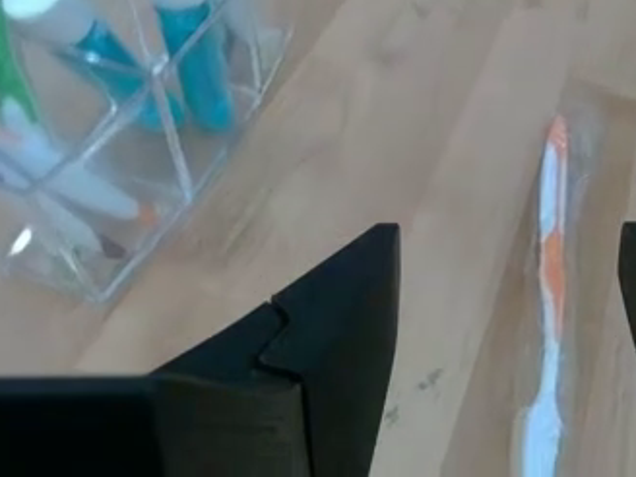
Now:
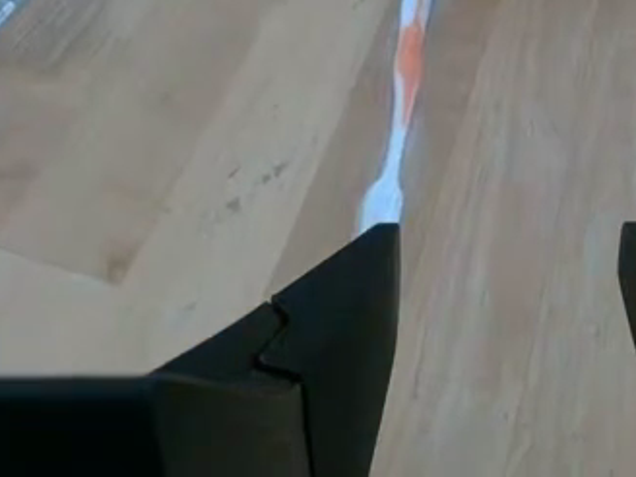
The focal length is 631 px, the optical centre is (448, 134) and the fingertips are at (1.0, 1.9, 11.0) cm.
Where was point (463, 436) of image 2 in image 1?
out of view
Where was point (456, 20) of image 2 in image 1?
[588, 228]
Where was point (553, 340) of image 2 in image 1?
out of view
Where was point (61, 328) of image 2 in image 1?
out of view
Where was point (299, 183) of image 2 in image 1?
[454, 392]
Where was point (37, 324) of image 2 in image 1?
out of view
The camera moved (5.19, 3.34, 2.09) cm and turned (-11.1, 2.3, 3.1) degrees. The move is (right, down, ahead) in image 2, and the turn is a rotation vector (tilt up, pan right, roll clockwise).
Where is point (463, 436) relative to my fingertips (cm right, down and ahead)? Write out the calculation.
Same point in image 1: out of view, so can't triangulate
Estimated depth ≈ 20.1 cm
Right of the camera = (x − centre x) × depth / focal length = (463 − 448) × 20.1 / 631 = 0.5 cm
Down from the camera = (y − centre y) × depth / focal length = (436 − 134) × 20.1 / 631 = 9.6 cm
Offset = (right, down, depth) − fingertips = (0.5, 9.6, 20.1) − (1.0, 1.9, 11.0) = (-0.5, 7.7, 9.1) cm
Would the fingertips close on that exact spot? no
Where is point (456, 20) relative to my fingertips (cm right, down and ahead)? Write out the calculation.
Same point in image 1: (588, 228)
Lens distortion: small
Without the rotation = (588, 228) rotated by (11.1, -2.3, -3.1) degrees = (562, 98)
Disparity in x = 562 − 456 = 106 px
Pixels from centre = 562 − 448 = 114 px
Depth = (focal length × move right − pixels from centre × move ahead) / disparity = (631 × 5.19 − 114 × 2.09) / 106 = (3274.89 − 238.26) / 106 = 3036.63 / 106 = 28.6 cm
Right of the camera = (x − centre x) × depth / focal length = (456 − 448) × 28.6 / 631 = 0.4 cm
Down from the camera = (y − centre y) × depth / focal length = (20 − 134) × 28.6 / 631 = -5.2 cm
Offset = (right, down, depth) − fingertips = (0.4, -5.2, 28.6) − (1.0, 1.9, 11.0) = (-0.6, -7.1, 17.6) cm
Would the fingertips close on that exact spot? no
